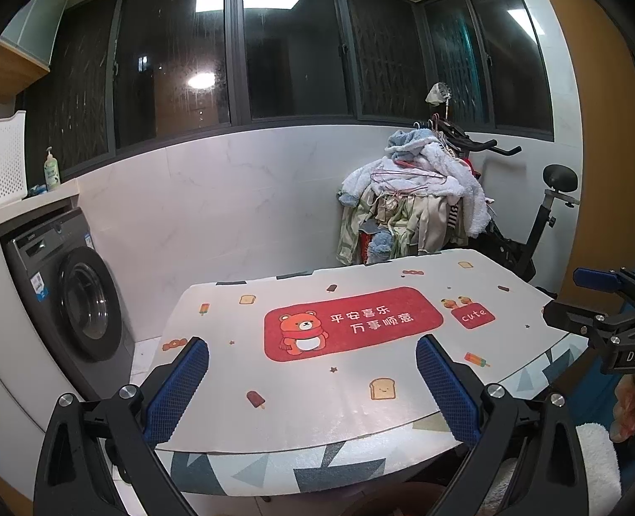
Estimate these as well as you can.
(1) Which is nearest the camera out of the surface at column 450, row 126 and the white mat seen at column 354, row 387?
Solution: The white mat seen at column 354, row 387
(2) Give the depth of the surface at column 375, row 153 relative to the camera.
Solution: Approx. 1.436 m
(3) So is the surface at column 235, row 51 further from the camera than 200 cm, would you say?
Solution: No
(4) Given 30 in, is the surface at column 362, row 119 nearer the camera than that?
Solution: No
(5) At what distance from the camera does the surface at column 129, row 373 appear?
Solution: Approx. 0.953 m
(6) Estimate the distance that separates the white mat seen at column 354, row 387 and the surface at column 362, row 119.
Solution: Approx. 1.561 m
